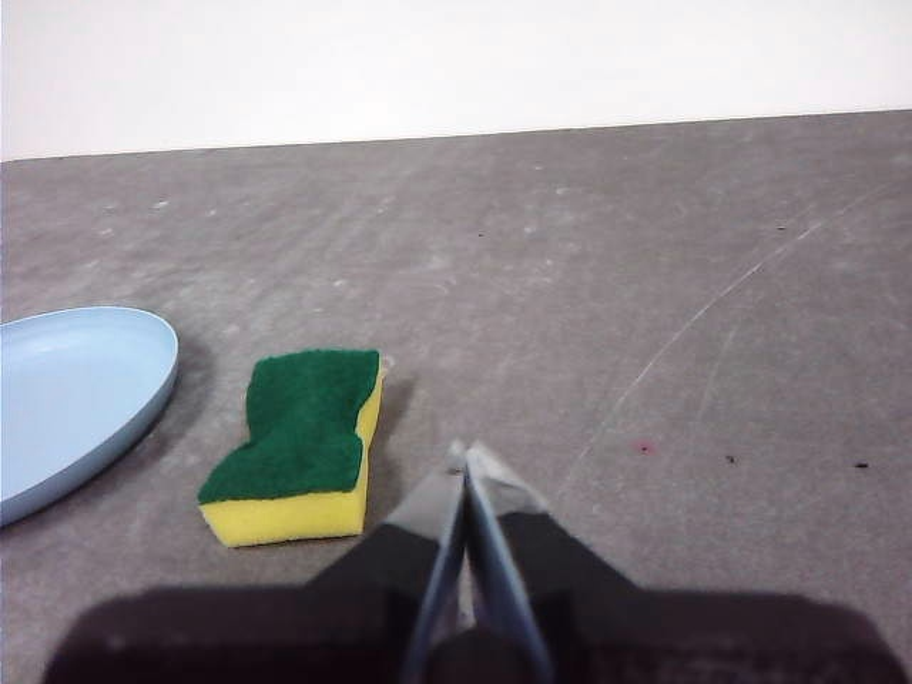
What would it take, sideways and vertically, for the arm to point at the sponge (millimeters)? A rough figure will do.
71 left and 78 down
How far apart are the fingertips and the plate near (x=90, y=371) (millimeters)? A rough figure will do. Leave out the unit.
368
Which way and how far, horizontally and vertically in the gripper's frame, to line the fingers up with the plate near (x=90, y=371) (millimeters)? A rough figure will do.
239 left and 95 down
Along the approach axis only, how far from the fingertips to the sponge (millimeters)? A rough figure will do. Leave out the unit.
110
